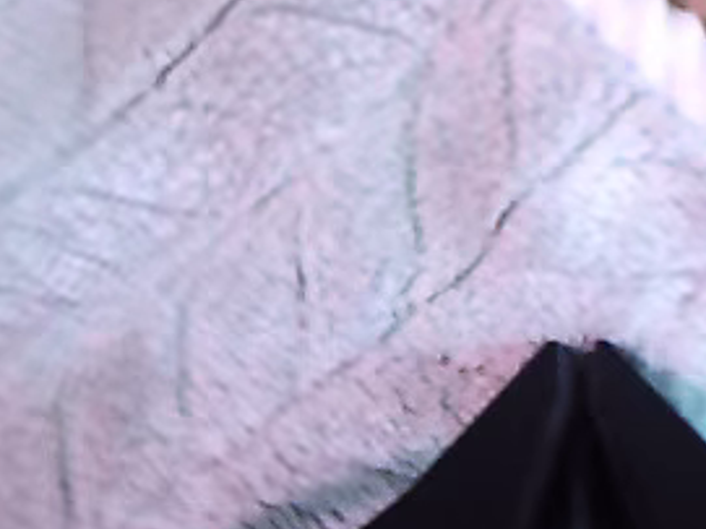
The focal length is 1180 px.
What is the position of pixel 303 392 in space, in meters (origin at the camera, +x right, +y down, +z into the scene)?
(-0.006, 0.016, 0.151)

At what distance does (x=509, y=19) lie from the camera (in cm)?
14.7

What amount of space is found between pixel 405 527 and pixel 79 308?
0.08 m

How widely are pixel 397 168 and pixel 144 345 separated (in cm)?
4.0

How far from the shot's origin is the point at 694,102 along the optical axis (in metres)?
0.14

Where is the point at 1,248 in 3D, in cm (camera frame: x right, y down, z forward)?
(-4.6, -0.3, 17.1)

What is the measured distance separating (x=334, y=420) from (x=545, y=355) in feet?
0.12

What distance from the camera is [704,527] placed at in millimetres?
89

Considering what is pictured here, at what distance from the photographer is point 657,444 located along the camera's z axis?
0.10 m

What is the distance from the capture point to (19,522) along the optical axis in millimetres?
164

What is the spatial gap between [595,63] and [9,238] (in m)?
0.08

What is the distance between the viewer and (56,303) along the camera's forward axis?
167 mm

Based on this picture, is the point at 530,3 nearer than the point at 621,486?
No

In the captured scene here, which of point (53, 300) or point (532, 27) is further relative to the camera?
point (53, 300)

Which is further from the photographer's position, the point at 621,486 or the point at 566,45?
the point at 566,45

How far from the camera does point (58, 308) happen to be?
0.546 feet

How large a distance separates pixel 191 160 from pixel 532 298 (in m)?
0.05

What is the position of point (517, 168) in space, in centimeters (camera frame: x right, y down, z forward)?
(2.0, -1.2, 14.4)

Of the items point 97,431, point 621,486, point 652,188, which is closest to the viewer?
point 621,486

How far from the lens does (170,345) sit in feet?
0.52

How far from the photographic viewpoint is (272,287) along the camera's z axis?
0.509 feet

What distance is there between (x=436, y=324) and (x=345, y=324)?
1.2cm

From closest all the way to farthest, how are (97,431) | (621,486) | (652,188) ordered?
(621,486) < (652,188) < (97,431)
